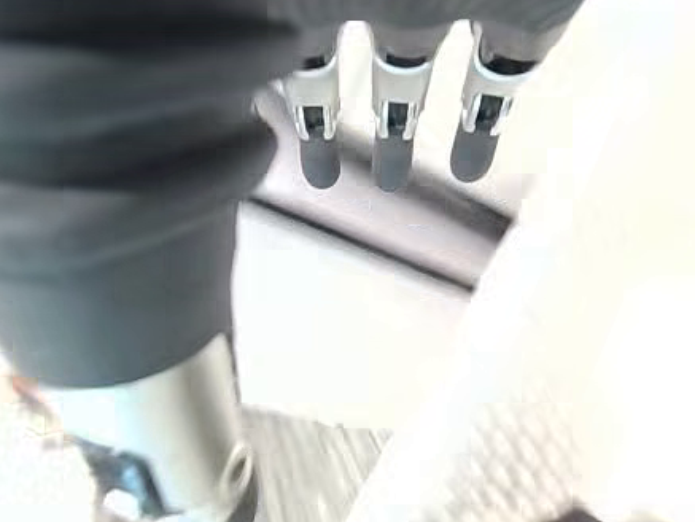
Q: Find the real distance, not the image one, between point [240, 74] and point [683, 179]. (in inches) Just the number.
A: 7.2
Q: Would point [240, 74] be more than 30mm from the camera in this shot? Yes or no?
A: Yes.
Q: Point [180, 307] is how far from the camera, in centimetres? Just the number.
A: 6.9
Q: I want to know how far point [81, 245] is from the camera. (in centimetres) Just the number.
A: 5.5
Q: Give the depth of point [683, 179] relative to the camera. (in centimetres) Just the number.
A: 17.8
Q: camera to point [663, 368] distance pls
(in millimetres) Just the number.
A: 173
